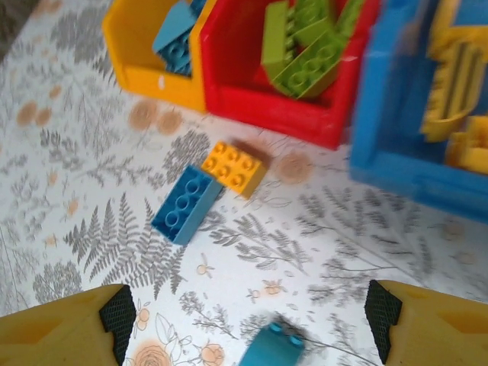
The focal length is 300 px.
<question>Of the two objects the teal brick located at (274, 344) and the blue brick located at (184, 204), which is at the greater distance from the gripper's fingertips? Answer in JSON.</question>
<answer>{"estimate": "blue brick"}</answer>
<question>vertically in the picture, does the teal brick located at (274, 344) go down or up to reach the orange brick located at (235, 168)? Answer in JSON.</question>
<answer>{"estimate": "up"}</answer>
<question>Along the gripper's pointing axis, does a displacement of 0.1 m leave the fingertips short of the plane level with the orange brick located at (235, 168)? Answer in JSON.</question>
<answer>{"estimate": true}</answer>
